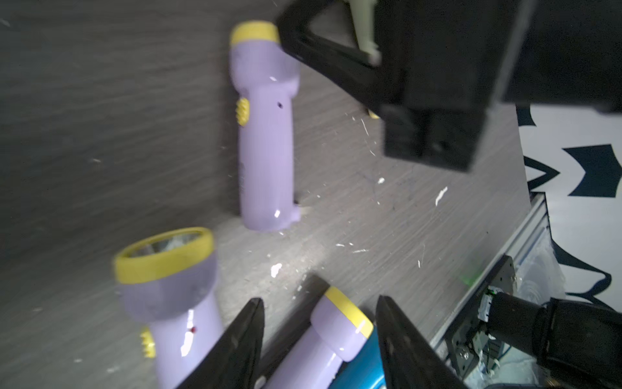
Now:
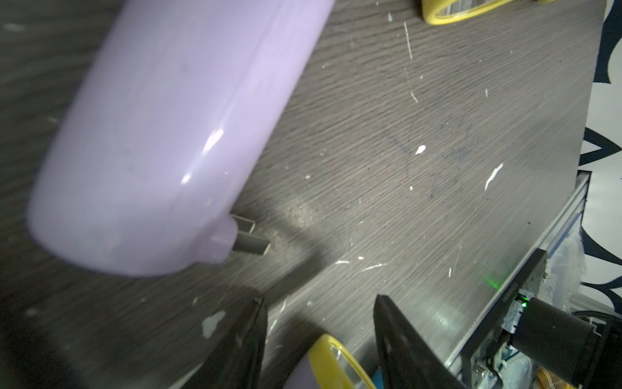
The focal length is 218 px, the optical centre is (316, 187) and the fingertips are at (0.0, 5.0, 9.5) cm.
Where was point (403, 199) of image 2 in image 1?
[374, 209]
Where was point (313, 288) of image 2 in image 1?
[324, 258]
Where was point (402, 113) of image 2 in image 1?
[367, 162]
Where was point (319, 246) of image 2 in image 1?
[326, 234]
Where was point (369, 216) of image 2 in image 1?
[354, 219]
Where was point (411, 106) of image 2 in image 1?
[371, 158]
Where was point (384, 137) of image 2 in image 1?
[357, 175]
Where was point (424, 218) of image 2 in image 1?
[391, 222]
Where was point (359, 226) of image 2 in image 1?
[348, 224]
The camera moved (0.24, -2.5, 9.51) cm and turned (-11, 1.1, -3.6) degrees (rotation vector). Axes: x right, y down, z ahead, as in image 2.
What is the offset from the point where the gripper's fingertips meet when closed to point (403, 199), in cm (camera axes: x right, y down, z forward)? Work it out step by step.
In image 1: (374, 209)
Lens distortion: small
Corrected for the turn = (374, 209) rotated by (11, -1.1, 3.6) degrees = (369, 170)
Shift in x = 369 - 403 = -34 px
Pixels from centre = 369 - 316 = 53 px
Depth = (focal length * move right - pixels from centre * move ahead) / shift = (218 * 0.24 - 53 * 9.51) / (-34) = (52.32 - 504.03) / (-34) = -451.71 / (-34) = 13.3 cm
Right of the camera = (x - centre x) * depth / focal length = (403 - 316) * 13.3 / 218 = 5.3 cm
Down from the camera = (y - centre y) * depth / focal length = (199 - 187) * 13.3 / 218 = 0.7 cm
Offset = (right, down, depth) - fingertips = (5.3, 0.7, 13.3) - (0.0, 5.0, 9.5) = (5.3, -4.3, 3.8) cm
Would closing now pinch that exact spot? no
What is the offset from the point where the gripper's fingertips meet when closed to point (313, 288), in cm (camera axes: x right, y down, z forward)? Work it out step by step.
In image 1: (324, 258)
Lens distortion: small
Corrected for the turn = (324, 258) rotated by (11, -1.1, 3.6) degrees = (317, 214)
Shift in y = 214 - 288 = -74 px
Pixels from centre = 214 - 187 = 27 px
Depth = (focal length * move down - pixels from centre * move ahead) / shift = (218 * (-2.5) - 27 * 9.51) / (-74) = (-545 - 256.77) / (-74) = -801.77 / (-74) = 10.8 cm
Right of the camera: about -0.2 cm
Down from the camera: about 4.7 cm
Offset = (right, down, depth) - fingertips = (-0.2, 4.7, 10.8) - (0.0, 5.0, 9.5) = (-0.2, -0.3, 1.3) cm
Would closing now pinch that exact spot? maybe
